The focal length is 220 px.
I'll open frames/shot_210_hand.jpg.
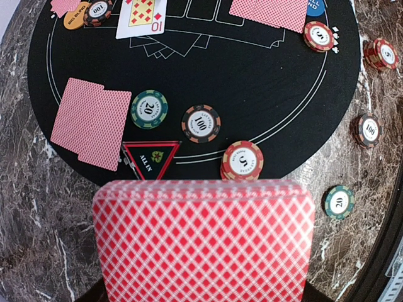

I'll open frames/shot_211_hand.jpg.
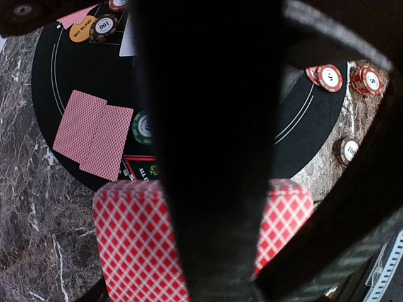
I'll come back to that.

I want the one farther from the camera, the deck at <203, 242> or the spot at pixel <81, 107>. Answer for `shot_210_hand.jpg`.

the spot at pixel <81, 107>

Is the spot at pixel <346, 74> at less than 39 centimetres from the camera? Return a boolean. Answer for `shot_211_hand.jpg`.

true

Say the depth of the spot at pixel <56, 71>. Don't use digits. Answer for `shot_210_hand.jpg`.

twenty-four centimetres

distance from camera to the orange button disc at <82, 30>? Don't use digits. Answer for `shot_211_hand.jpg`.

twenty-six centimetres

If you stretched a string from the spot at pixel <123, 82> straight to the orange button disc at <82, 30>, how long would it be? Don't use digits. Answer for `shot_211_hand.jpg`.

twelve centimetres

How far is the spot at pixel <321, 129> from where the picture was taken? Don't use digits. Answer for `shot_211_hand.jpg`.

twenty-four centimetres

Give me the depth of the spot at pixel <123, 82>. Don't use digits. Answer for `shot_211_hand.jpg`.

twenty-five centimetres

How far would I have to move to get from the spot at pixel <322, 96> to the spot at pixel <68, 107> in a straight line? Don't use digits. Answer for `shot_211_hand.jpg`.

thirty-four centimetres

